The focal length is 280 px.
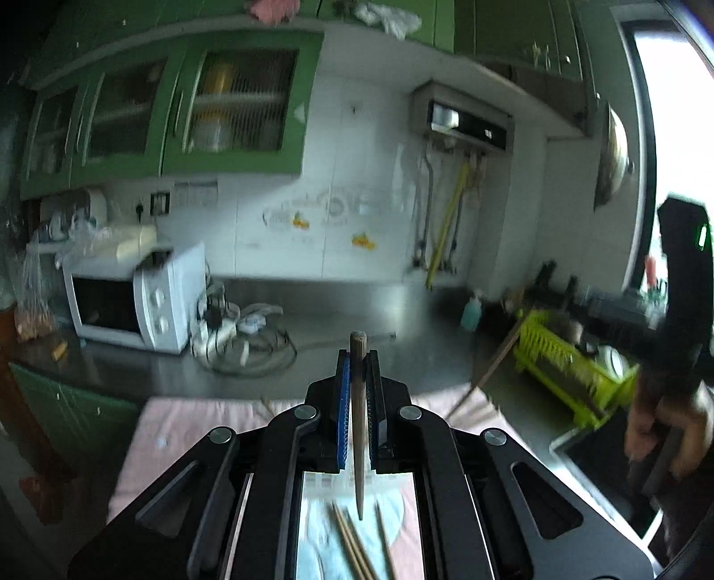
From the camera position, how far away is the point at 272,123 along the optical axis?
22.94 inches

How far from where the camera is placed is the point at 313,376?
66.9 cm

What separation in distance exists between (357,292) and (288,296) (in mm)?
268

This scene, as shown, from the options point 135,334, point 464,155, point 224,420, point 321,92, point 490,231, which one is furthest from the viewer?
point 490,231

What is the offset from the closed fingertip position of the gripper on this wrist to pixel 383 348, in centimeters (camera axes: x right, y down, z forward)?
(7.4, 15.6, 72.1)

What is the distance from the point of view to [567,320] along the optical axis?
67.9cm

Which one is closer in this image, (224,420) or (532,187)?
(224,420)

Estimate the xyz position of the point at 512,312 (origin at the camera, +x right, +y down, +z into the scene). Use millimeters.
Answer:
(605, 97, 973)

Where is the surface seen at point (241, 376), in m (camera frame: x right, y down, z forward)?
(-0.291, 0.218, 0.609)

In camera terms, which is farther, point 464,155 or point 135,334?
point 464,155

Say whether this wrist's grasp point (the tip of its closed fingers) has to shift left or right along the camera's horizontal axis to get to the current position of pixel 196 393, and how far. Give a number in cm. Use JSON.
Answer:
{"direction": "left", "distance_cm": 37.3}

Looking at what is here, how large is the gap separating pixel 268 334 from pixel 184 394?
356 millimetres

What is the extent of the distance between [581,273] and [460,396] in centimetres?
71.6

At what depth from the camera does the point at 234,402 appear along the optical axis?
1.645 ft

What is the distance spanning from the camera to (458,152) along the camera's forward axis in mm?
959

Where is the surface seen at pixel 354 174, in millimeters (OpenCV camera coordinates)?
(-19, -411, 939)

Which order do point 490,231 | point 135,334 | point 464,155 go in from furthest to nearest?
point 490,231 > point 464,155 > point 135,334

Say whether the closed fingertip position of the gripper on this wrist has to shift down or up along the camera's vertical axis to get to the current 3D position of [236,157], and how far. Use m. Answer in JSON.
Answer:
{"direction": "up", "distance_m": 0.342}

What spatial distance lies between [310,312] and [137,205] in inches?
32.06

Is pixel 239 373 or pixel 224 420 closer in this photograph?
pixel 224 420

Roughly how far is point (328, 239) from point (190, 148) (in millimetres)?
593

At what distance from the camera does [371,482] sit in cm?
33.8

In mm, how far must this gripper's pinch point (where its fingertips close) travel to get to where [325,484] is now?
318

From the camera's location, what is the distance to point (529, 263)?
1.07 metres

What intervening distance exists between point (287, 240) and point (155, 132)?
0.60m

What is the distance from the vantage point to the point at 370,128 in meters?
0.89

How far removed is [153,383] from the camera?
0.50 metres
